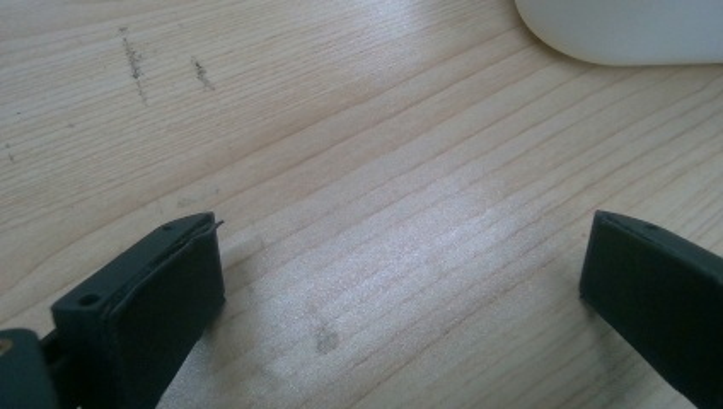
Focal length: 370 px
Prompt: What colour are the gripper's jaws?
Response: Black

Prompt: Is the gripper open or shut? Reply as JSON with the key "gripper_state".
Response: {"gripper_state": "open"}

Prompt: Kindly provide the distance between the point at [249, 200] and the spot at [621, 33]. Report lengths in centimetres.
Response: ~15.1 cm.

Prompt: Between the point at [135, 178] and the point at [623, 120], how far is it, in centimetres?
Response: ~15.9 cm.

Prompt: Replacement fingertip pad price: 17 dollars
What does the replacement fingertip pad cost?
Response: The replacement fingertip pad costs 17 dollars.

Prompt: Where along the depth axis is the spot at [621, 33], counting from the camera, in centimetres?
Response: ~14.1 cm.

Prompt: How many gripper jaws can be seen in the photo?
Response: There are two gripper jaws.

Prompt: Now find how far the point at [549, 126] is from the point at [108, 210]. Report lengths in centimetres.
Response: ~14.1 cm.

